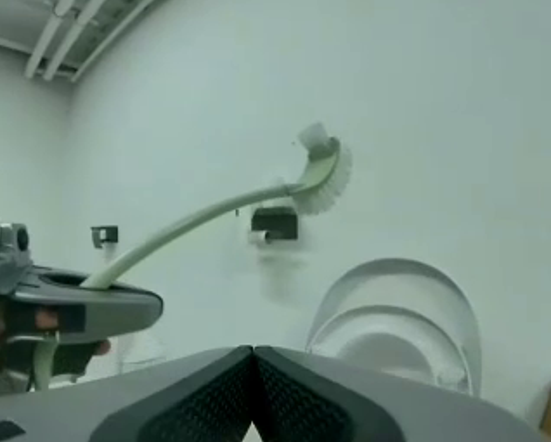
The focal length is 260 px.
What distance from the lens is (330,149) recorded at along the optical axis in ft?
0.99

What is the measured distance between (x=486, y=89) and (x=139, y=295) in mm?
829

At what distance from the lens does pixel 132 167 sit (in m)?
1.30

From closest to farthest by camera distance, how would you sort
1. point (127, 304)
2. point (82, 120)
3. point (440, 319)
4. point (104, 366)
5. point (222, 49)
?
point (127, 304)
point (440, 319)
point (104, 366)
point (222, 49)
point (82, 120)

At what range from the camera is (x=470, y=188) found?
1.849 feet

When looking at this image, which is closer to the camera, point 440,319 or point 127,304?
point 127,304

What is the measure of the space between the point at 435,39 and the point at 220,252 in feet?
3.21

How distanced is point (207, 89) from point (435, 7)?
88.6cm

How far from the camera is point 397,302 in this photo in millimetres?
501

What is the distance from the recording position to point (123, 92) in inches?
55.35

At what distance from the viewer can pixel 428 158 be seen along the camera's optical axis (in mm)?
614

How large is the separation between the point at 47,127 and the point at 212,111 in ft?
6.58

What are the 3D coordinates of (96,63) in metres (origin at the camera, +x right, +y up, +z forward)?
(-1.493, 1.335, 1.712)

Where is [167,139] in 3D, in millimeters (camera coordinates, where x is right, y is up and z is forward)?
(-510, 387, 1144)

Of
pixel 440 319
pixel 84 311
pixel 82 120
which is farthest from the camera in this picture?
pixel 82 120

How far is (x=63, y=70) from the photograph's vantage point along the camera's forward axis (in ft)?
5.79

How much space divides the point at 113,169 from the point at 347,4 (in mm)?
1480

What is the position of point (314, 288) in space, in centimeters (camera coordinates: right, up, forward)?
(11.8, -20.3, 77.1)

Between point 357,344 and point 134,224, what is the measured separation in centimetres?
122.2

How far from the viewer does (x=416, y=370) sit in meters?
0.45

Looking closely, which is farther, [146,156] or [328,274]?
[146,156]

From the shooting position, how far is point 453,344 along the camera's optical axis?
37.8 centimetres
